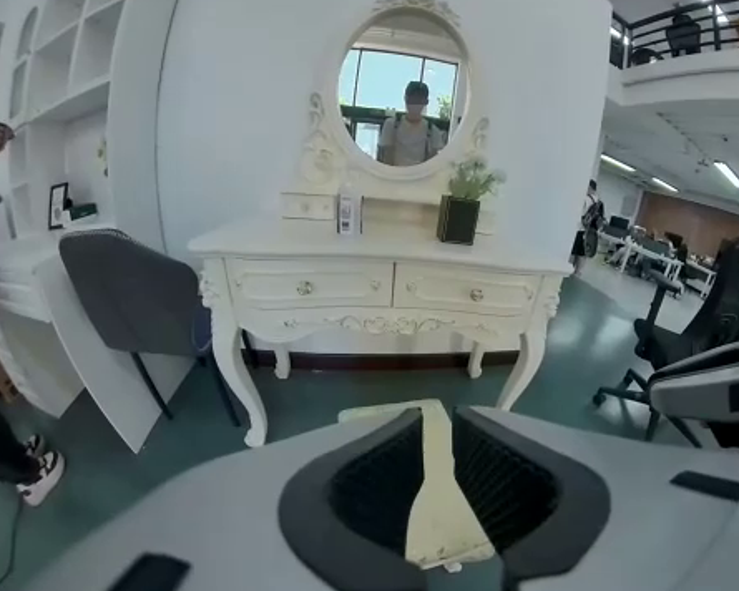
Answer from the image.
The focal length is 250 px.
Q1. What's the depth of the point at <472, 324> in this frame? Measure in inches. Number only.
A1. 24.2

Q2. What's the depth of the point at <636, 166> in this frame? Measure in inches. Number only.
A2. 105.6

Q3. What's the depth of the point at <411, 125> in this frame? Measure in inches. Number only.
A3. 30.6

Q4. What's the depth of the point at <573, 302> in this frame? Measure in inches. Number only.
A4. 78.6

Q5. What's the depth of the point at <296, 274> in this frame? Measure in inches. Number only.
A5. 22.3

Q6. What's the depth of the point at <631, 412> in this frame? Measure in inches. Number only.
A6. 32.3

